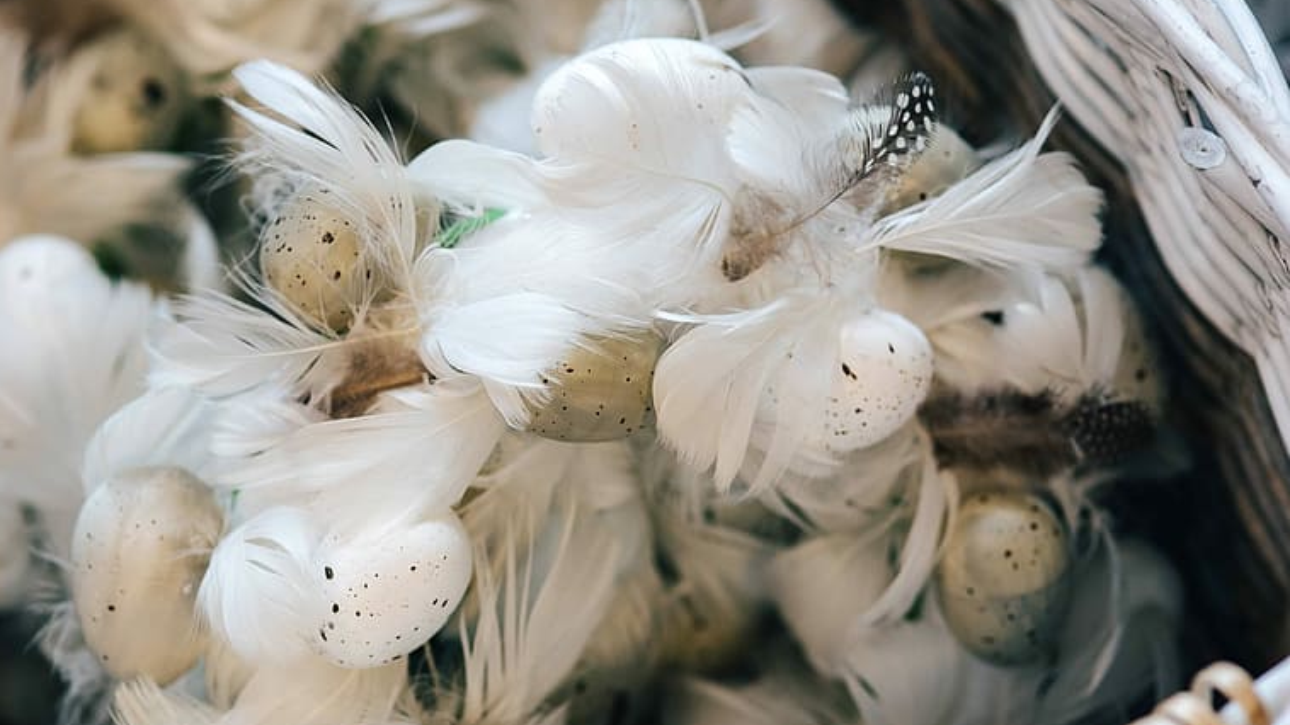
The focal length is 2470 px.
Operator: Does the fluffy white plume near (1006, 215) measure wider than 0.04 m across?
Robot: no
Operator: How long is the speckled egg near (143, 570) in reality, in m? Answer in a sentence.
Robot: The longest measurement of the speckled egg near (143, 570) is around 0.034 m.
Operator: gripper aperture needed for the speckled egg near (143, 570), in m? Answer in a sentence.
Robot: For the speckled egg near (143, 570), the width is 0.021 m.
Operator: Estimate depth: the fluffy white plume near (1006, 215). I need it in m. Answer in a sentence.
Robot: In camera coordinates, the fluffy white plume near (1006, 215) has a depth of 0.395 m.
